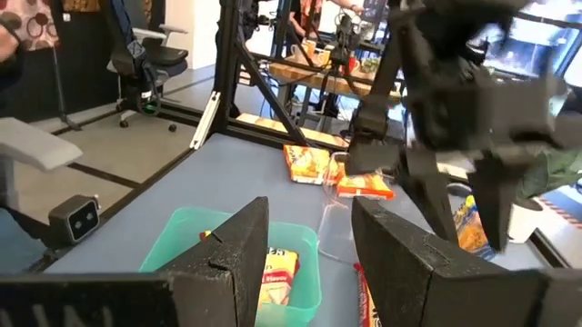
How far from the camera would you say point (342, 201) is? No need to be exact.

Roughly 59 cm from the viewpoint.

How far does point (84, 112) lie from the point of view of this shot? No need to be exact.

About 260 cm from the camera.

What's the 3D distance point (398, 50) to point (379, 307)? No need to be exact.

It's about 25 cm.

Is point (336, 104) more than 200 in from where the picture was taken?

No.

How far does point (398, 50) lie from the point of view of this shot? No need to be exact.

The depth is 27 cm.

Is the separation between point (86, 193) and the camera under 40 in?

No.

